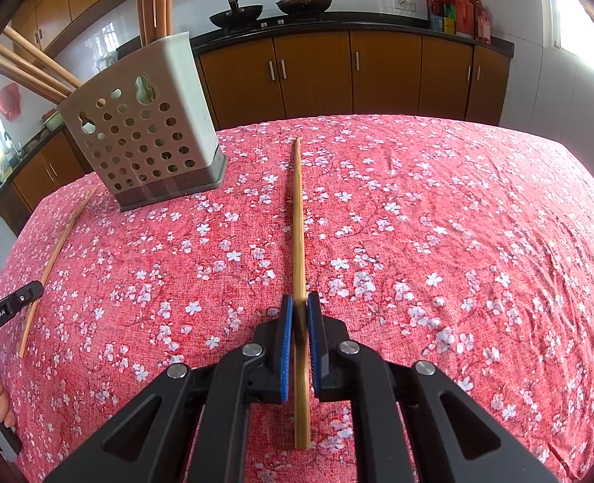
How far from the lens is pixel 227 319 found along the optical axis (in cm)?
12.9

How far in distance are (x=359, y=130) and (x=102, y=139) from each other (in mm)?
269

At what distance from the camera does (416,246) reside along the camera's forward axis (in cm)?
14.7

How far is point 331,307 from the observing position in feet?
0.420

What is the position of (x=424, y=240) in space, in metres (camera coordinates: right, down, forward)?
(0.085, -0.001, 0.148)

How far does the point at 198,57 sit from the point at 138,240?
3.958 ft

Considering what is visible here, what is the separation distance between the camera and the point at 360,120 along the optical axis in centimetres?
27.4

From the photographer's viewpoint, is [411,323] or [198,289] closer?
[411,323]

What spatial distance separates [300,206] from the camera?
17.6 centimetres

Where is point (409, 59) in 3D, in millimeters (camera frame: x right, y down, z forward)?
(600, -977, 934)

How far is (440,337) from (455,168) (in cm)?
17.3

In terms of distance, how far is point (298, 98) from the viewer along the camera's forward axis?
3.721ft

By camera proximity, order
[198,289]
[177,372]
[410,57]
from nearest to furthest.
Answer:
1. [177,372]
2. [198,289]
3. [410,57]

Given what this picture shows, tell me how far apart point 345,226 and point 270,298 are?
70mm

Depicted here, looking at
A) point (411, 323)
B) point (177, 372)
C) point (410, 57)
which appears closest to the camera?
point (177, 372)

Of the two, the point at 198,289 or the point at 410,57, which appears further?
the point at 410,57

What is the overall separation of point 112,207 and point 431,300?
32.1 cm

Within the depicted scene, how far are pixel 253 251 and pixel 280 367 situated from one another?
96 millimetres

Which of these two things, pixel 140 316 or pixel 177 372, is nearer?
pixel 177 372

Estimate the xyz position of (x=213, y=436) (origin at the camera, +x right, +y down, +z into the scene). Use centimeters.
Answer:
(-2.0, 4.7, 4.2)

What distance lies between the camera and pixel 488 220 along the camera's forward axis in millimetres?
151

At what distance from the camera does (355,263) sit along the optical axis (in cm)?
14.4

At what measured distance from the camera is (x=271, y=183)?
20.6 cm
